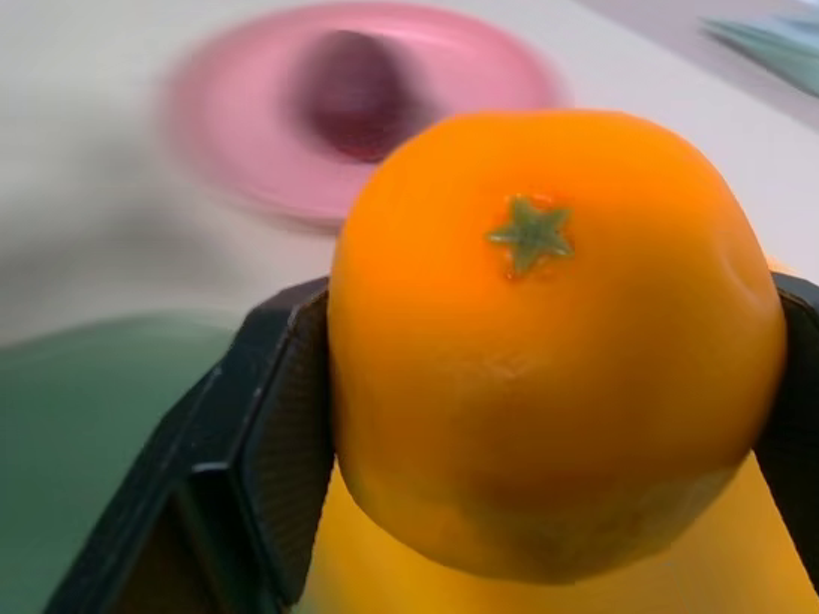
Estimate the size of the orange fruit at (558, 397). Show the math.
True span: about 6.3 cm
Edges: (551, 111), (563, 581)
Span in the image = sqrt((563 - 551)^2 + (581 - 111)^2) = 470 px
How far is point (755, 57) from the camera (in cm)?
41.1
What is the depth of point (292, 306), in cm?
7.8
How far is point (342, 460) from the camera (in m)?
0.079
